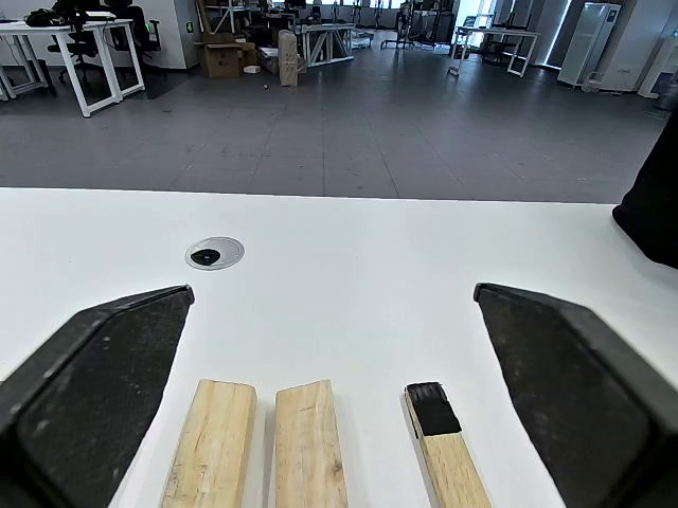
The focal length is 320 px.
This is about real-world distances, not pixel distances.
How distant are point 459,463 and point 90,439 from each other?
18.9 centimetres

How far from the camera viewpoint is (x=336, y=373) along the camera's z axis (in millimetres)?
241

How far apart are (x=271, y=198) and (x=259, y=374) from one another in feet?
0.88

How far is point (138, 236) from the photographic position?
1.177ft

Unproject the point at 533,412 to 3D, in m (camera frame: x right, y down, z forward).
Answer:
(0.042, 0.029, 0.068)

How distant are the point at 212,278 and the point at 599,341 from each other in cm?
30.5

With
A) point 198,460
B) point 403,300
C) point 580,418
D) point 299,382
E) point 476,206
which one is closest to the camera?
point 580,418

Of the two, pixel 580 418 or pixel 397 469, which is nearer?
pixel 580 418

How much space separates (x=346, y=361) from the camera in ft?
0.82

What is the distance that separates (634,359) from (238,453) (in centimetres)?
17.8

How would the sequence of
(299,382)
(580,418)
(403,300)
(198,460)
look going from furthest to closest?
(403,300)
(299,382)
(198,460)
(580,418)

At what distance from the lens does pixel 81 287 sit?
29.6 centimetres

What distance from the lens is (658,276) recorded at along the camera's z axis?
1.156ft

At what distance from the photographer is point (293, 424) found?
0.19 m

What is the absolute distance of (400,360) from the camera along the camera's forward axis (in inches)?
9.95

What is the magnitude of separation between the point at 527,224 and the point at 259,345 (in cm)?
37.4

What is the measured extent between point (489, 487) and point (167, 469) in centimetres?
18.8

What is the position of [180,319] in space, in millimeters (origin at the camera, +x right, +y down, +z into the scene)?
(-43, 12, 90)

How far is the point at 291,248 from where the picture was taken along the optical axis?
35.7cm

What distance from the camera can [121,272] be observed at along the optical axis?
0.31 meters

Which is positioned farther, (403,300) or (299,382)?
(403,300)

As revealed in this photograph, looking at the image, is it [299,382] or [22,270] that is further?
[22,270]

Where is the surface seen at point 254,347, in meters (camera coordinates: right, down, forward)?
(-0.064, 0.058, 0.255)
